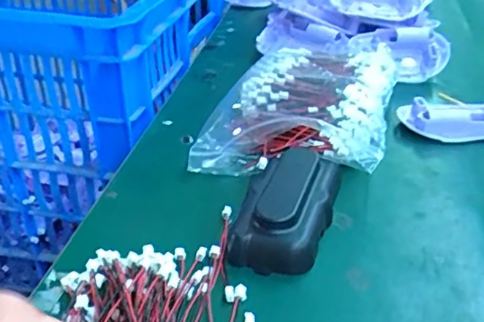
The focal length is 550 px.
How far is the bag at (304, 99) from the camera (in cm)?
44.6
